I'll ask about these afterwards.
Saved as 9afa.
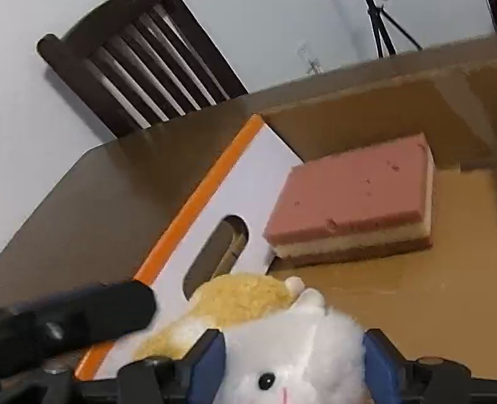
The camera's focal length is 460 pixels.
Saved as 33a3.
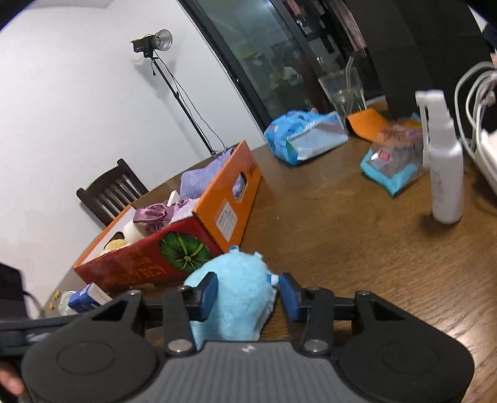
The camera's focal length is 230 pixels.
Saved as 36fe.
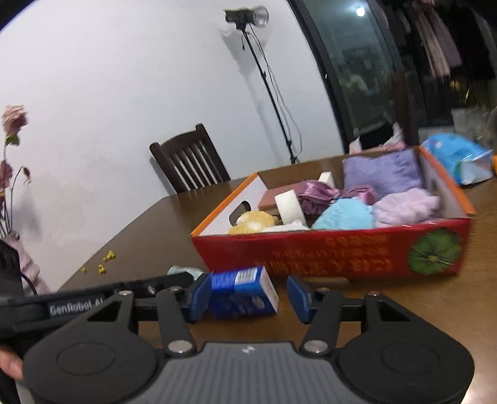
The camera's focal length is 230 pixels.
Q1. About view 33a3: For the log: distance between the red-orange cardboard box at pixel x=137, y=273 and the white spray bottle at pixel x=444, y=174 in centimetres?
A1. 32.2 centimeters.

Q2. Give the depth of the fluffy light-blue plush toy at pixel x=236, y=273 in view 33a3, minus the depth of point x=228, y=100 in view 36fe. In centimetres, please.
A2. -126.8 centimeters.

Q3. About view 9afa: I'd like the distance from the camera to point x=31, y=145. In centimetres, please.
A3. 77.0 centimeters.

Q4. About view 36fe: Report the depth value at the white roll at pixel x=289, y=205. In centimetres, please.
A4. 30.8 centimeters.

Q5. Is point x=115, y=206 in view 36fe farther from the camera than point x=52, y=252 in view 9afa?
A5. Yes.

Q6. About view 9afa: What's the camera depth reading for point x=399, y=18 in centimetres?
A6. 155.9 centimeters.

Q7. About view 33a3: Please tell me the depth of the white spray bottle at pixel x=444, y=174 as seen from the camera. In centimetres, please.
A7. 10.7 centimeters.

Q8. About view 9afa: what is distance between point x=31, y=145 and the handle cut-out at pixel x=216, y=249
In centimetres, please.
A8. 63.5 centimeters.

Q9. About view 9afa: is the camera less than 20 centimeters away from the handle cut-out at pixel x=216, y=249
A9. No.

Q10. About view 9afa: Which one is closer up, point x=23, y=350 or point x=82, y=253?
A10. Point x=23, y=350.

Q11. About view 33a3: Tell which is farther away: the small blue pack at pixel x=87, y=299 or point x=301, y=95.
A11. Point x=301, y=95.

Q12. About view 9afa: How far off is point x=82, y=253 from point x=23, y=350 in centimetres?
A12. 40.1 centimeters.

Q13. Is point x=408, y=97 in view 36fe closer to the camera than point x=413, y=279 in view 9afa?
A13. No.

